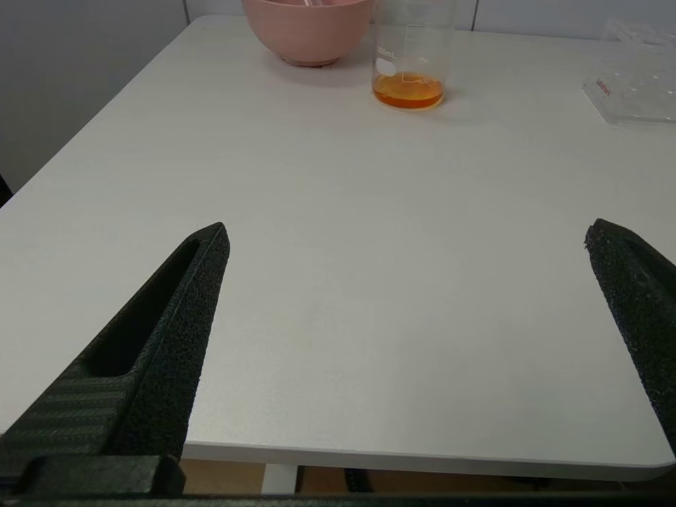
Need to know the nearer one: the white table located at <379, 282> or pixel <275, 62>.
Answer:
The nearer one is the white table located at <379, 282>.
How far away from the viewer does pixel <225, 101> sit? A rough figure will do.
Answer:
Around 18 inches.
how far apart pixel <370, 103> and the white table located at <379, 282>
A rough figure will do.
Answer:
About 9 inches apart.
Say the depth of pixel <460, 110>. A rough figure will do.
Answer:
That's 17 inches.
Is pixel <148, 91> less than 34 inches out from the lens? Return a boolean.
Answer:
true
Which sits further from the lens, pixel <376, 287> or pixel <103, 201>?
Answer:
Pixel <103, 201> is farther.
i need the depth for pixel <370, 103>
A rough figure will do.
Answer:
18 inches or so.
